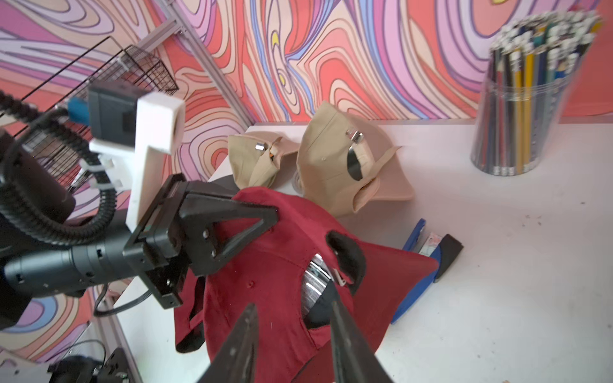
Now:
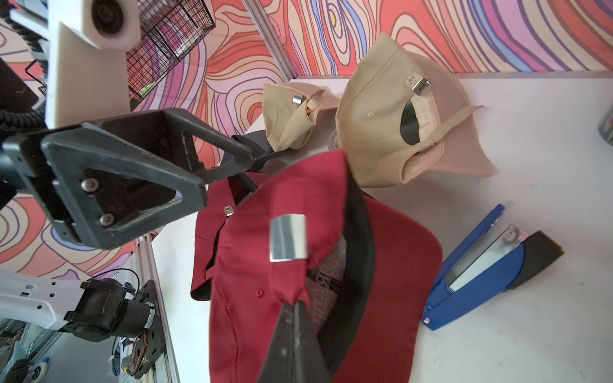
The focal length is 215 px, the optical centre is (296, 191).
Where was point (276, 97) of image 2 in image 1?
[241, 146]
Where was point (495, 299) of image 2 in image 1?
[430, 289]
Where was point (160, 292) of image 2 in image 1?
[132, 359]
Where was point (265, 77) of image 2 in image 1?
[225, 125]
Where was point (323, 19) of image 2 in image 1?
[274, 79]
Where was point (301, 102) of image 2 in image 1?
[264, 149]
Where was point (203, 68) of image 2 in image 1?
hidden
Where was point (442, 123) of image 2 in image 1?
[376, 162]
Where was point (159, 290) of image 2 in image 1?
[131, 357]
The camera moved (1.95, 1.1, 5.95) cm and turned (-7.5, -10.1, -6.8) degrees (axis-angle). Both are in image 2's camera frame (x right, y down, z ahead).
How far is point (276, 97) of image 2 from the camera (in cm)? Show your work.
Same point in image 1: (241, 146)
Lens distortion: small, but non-square pixels can throw off triangulation
Depth by eye ≈ 54.0 cm
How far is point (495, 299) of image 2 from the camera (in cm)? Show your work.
Same point in image 1: (430, 289)
Lens distortion: small, but non-square pixels can throw off triangulation
Depth by eye ≈ 22.7 cm
